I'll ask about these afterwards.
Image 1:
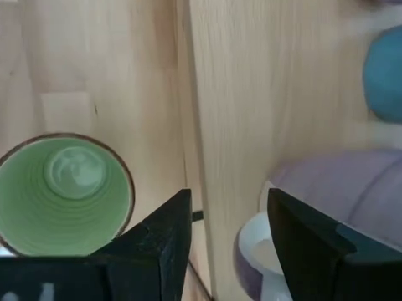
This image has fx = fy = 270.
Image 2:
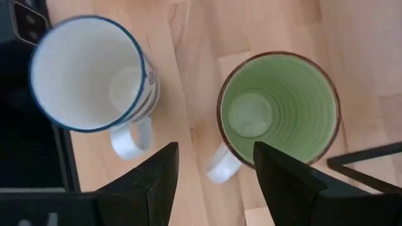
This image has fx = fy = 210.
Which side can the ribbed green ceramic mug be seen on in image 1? left
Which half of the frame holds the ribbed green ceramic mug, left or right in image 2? right
